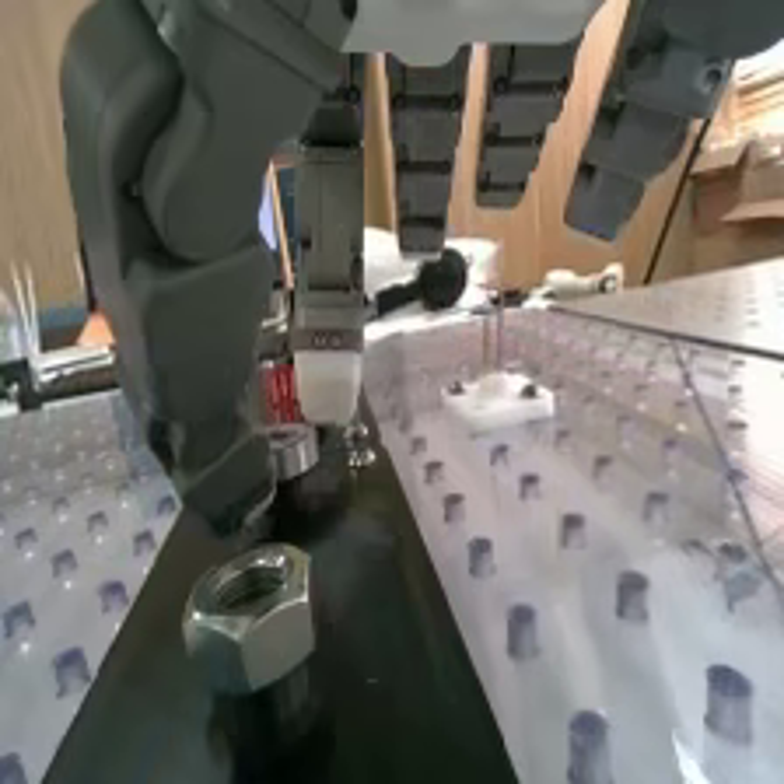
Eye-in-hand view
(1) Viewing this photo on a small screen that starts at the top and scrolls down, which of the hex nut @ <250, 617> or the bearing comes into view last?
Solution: the hex nut
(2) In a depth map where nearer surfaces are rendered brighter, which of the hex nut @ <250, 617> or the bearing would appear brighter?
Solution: the hex nut
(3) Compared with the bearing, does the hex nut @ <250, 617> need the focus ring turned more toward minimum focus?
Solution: yes
